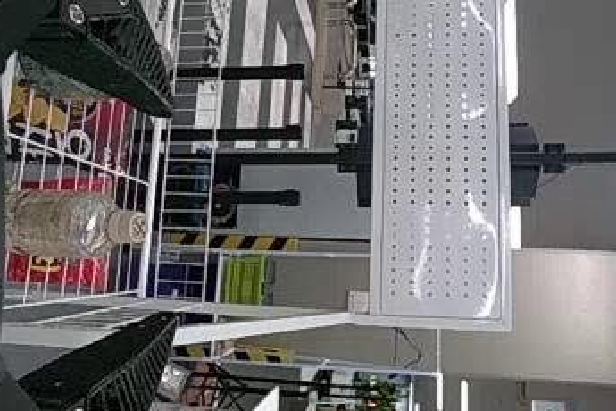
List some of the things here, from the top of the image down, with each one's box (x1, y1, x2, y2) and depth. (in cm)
white perforated metal panel: [371, 0, 509, 327], 55.1 cm
clear plastic bottle: [7, 189, 146, 257], 33.8 cm
green plastic crate: [223, 256, 270, 306], 195.6 cm

